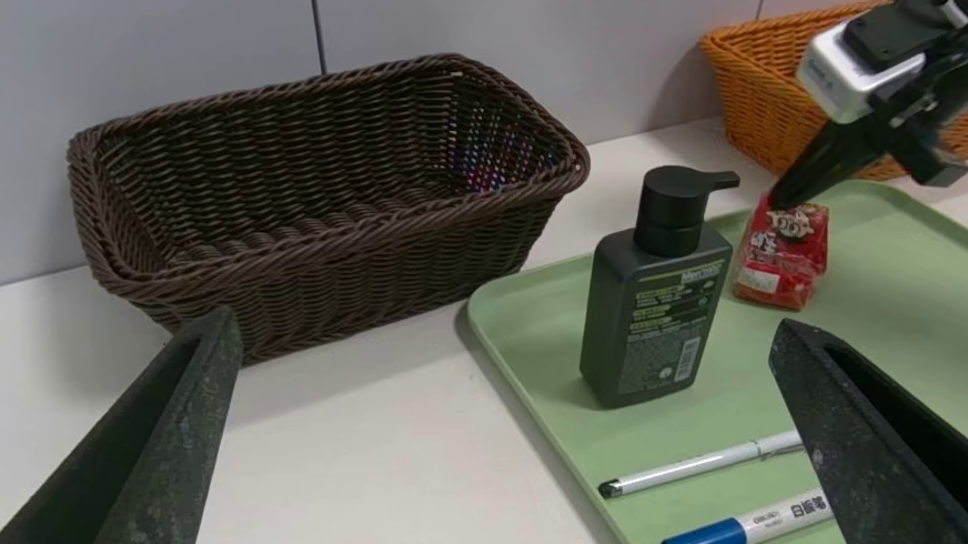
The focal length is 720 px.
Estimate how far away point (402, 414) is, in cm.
41.9
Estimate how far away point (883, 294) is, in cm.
48.3
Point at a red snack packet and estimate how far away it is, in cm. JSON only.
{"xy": [783, 252], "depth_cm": 47.4}
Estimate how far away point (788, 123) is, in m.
0.56
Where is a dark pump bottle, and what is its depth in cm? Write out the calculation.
Pixel: (658, 261)
Endpoints: (591, 280), (719, 296)
Size in pixels = sqrt((719 - 591)^2 + (296 - 280)^2) = 129 px
Physical size ≈ 6.8 cm
Depth = focal length * physical size / size in pixels = 720 * 6.8 / 129 = 38.0 cm
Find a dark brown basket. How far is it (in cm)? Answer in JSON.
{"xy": [319, 202], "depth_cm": 55.6}
